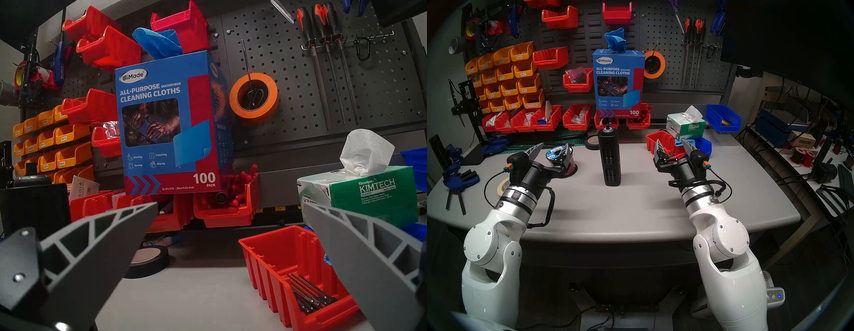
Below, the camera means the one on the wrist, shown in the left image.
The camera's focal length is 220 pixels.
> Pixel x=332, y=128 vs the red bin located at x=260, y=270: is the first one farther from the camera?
Yes
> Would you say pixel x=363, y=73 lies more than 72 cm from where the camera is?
No
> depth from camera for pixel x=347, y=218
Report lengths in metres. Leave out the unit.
0.081
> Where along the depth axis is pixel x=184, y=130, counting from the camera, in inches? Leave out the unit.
14.2
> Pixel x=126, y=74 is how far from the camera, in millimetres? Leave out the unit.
376
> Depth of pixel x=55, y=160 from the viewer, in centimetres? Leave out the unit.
66.2
